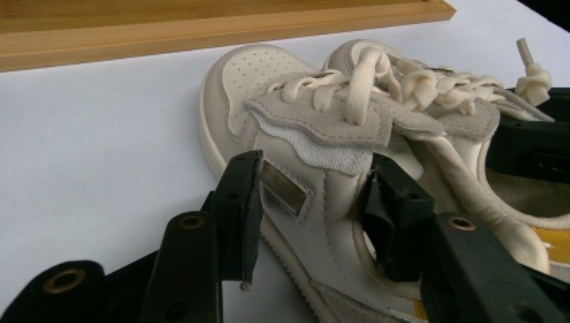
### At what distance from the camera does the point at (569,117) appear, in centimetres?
about 13.8cm

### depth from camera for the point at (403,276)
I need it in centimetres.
about 7.5cm

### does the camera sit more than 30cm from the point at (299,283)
no

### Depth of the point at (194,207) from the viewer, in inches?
about 5.3in

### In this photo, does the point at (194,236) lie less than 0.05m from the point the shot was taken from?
no

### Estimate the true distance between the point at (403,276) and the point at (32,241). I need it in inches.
about 5.3in

